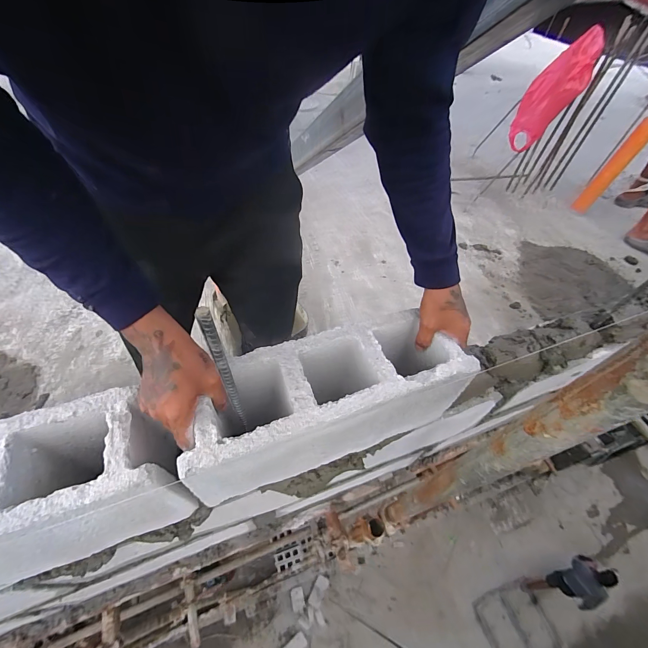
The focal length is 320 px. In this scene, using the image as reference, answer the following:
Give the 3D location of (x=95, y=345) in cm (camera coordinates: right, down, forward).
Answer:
(-75.8, 7.1, 105.5)

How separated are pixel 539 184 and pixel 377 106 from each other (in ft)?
5.657

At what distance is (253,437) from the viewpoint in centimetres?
33.1

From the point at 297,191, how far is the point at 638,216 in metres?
1.913

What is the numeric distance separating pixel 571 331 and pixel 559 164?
4.766 feet

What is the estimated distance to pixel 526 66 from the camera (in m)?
1.543

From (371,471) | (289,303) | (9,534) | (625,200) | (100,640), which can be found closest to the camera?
(9,534)

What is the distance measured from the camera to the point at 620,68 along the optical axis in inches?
52.45

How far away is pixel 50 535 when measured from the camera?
31.3 centimetres

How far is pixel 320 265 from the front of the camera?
1.365 meters

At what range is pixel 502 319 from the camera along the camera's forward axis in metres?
1.289

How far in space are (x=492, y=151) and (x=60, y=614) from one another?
2.302m

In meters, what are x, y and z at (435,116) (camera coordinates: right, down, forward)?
(0.118, -0.219, 0.336)

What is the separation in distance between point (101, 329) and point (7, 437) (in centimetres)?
88.3

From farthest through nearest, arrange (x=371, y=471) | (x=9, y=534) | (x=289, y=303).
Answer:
1. (x=371, y=471)
2. (x=289, y=303)
3. (x=9, y=534)

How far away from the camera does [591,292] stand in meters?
1.334

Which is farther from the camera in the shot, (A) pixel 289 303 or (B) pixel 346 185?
(B) pixel 346 185

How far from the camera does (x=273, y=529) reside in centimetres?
80.3

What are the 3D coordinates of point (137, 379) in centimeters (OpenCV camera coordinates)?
(-59.5, 17.7, 101.4)

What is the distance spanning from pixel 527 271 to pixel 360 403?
1.414m

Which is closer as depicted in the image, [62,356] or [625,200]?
[62,356]

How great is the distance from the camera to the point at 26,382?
37.66 inches

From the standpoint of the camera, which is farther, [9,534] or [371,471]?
[371,471]
